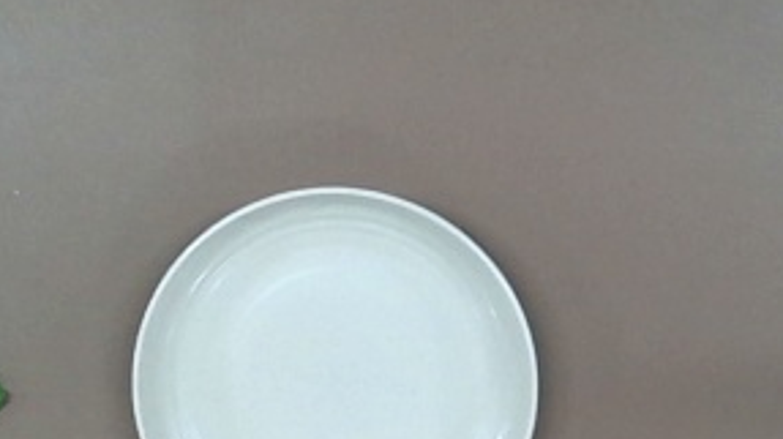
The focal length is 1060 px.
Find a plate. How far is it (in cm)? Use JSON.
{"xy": [334, 364], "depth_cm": 53.7}
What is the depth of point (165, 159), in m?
0.524
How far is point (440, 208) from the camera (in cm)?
52.9
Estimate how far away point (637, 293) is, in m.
0.537
